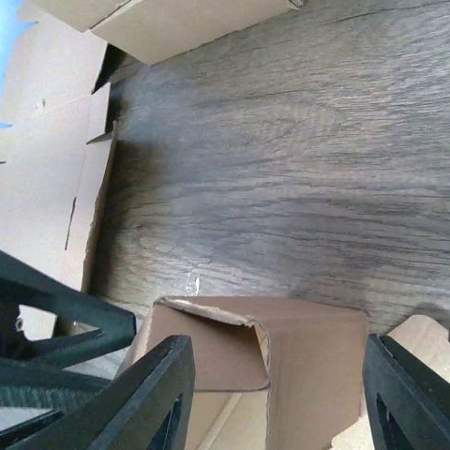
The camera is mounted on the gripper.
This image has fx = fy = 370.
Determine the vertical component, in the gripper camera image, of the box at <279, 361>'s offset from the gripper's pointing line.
2.1 cm down.
